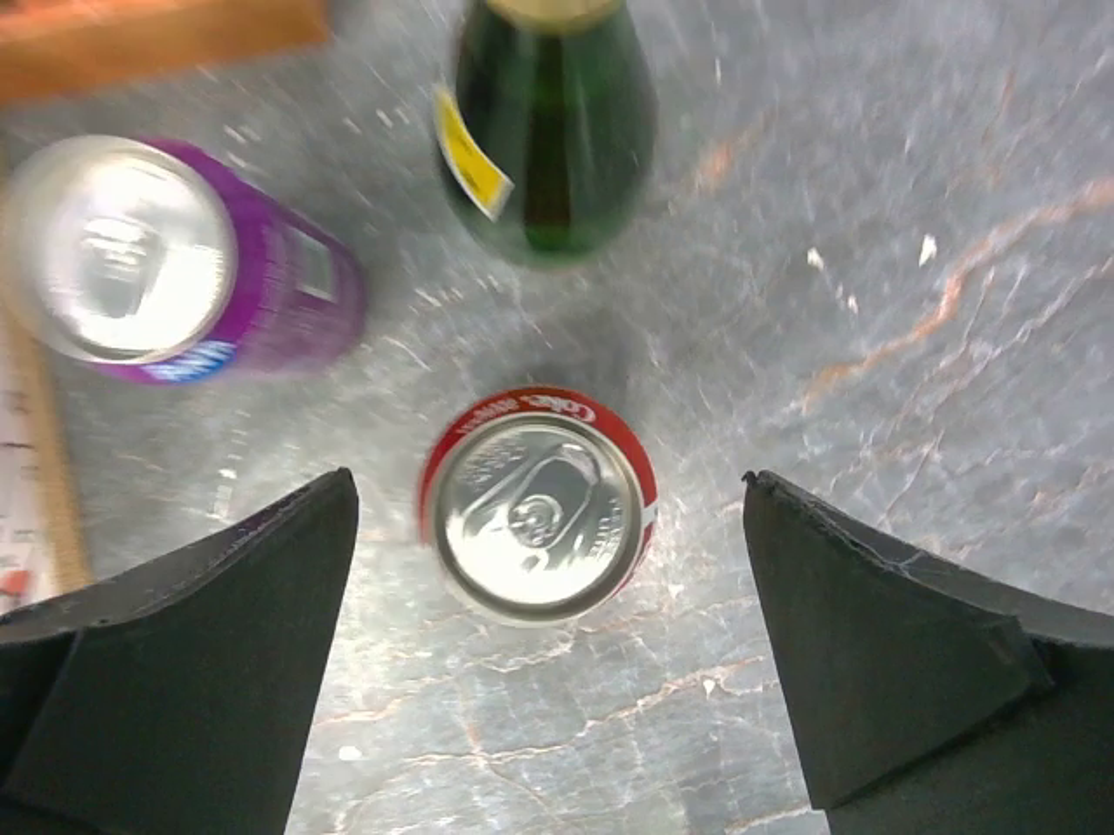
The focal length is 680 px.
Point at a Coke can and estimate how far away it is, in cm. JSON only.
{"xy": [535, 491], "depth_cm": 16.8}
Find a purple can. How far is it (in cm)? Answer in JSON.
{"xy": [161, 270], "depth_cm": 16.4}
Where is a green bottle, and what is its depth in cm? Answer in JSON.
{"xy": [547, 122], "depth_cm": 14.3}
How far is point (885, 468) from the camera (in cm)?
28.4
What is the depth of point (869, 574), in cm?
9.3
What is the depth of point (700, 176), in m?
0.275
